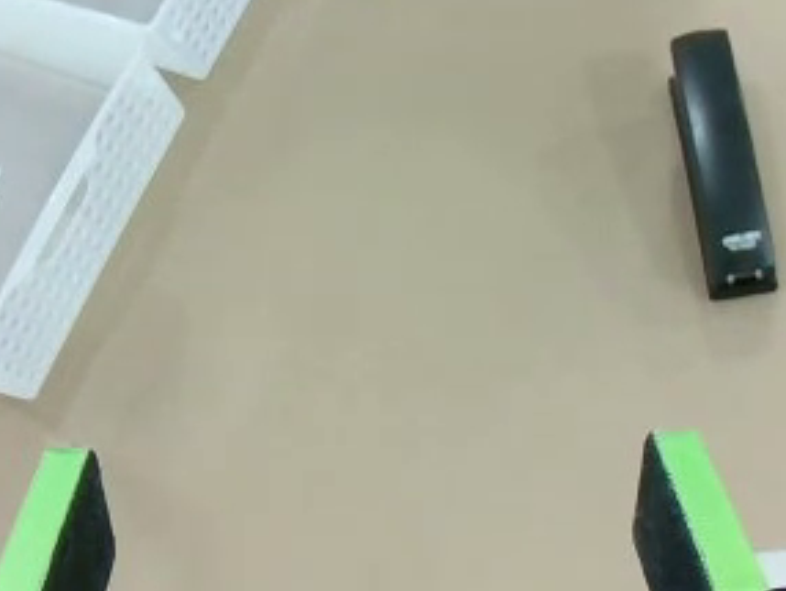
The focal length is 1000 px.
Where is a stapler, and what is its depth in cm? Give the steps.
Pixel: (721, 166)
Endpoints: (695, 31), (745, 295)
Span in the image = sqrt((745 - 695)^2 + (295 - 31)^2) = 269 px
Physical span: about 12.2 cm
Depth = focal length * physical span / span in the image = 1000 * 12.2 / 269 = 45.4 cm
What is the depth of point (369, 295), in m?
0.50
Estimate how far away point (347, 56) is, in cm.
56.6
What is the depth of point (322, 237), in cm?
52.3
